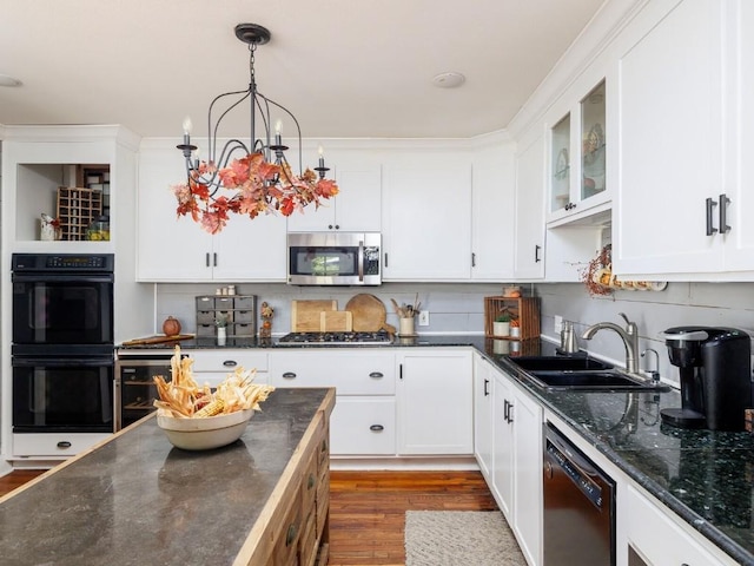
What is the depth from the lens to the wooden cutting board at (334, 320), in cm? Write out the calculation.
Opposite edges: (319, 321), (352, 321)
Physical size across the view ≈ 26.9 cm
Size in the image = 352 − 319 = 33 px
Focal length ≈ 460 px
Depth = focal length × physical size / size in the image = 460 × 26.9 / 33 = 375.0 cm
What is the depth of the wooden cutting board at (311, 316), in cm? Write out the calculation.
Opposite edges: (291, 309), (337, 309)
Physical size across the view ≈ 37.7 cm
Size in the image = 337 − 291 = 46 px
Depth = focal length × physical size / size in the image = 460 × 37.7 / 46 = 377.0 cm
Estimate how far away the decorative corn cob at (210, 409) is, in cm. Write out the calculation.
Opposite edges: (195, 417), (221, 400)
Physical size across the view ≈ 9.3 cm
Size in the image = √((221 − 195)² + (417 − 400)²) = 31 px
Depth = focal length × physical size / size in the image = 460 × 9.3 / 31 = 138.0 cm
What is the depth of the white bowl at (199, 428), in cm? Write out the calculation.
Opposite edges: (155, 416), (253, 416)
Physical size across the view ≈ 28.6 cm
Size in the image = 253 − 155 = 98 px
Depth = focal length × physical size / size in the image = 460 × 28.6 / 98 = 134.2 cm
